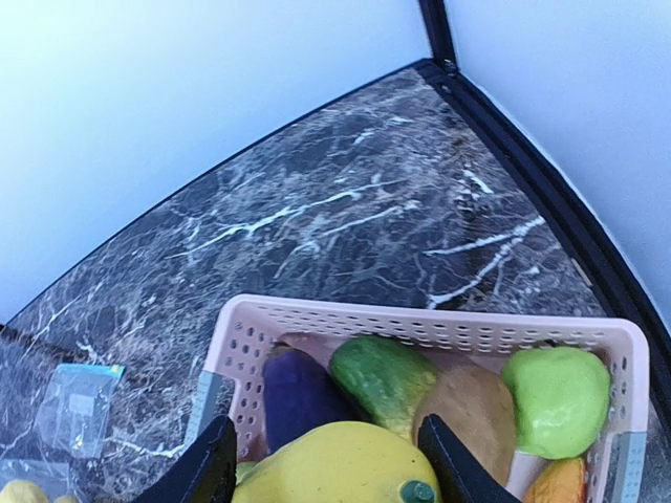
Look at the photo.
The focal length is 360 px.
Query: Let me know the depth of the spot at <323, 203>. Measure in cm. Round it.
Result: 39 cm
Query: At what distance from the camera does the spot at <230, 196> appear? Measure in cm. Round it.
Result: 47 cm
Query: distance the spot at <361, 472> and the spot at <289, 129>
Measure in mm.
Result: 473 mm
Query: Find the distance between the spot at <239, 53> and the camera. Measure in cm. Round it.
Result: 41 cm
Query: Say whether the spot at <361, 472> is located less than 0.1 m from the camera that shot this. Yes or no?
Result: yes
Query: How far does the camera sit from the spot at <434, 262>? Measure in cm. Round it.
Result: 31 cm
